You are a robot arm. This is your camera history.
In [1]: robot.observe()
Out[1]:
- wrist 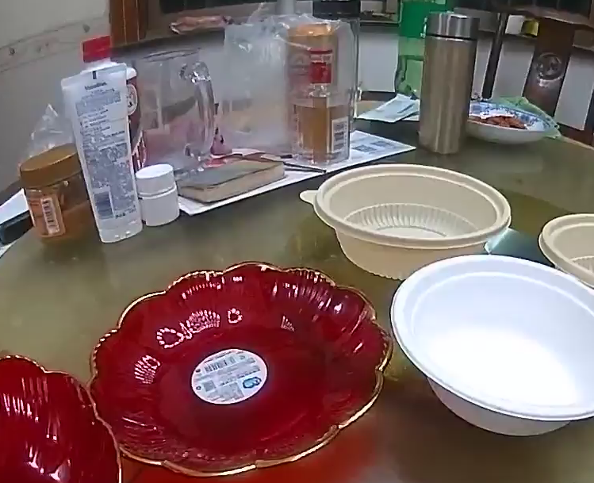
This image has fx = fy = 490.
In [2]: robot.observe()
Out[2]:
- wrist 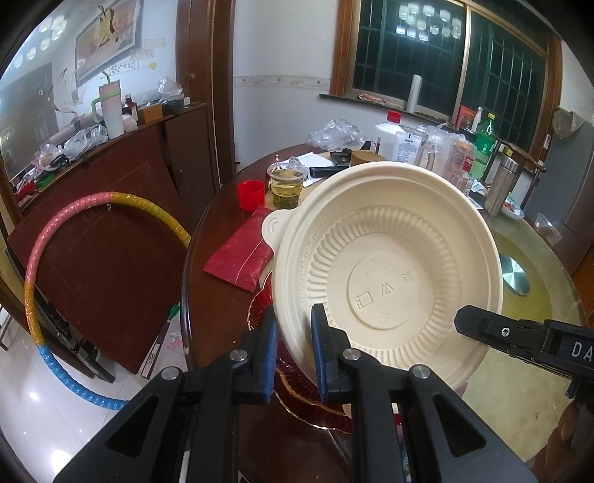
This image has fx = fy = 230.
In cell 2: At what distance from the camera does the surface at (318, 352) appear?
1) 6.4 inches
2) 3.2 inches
2
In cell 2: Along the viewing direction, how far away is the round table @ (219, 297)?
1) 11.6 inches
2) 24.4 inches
1
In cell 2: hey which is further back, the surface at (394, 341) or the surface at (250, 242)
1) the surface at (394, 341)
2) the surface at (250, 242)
2
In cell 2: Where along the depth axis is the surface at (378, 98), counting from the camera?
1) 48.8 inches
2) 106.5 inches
1
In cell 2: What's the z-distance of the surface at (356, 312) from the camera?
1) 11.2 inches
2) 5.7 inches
2
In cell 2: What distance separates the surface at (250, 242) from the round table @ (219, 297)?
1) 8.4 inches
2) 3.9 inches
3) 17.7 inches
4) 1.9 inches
2
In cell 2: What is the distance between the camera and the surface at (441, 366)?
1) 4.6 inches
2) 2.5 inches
1
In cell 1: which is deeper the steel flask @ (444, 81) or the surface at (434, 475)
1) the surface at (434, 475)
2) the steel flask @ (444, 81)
2
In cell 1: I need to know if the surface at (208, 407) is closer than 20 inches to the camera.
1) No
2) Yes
2
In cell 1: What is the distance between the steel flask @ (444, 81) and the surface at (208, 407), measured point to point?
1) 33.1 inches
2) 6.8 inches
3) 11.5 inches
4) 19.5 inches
4
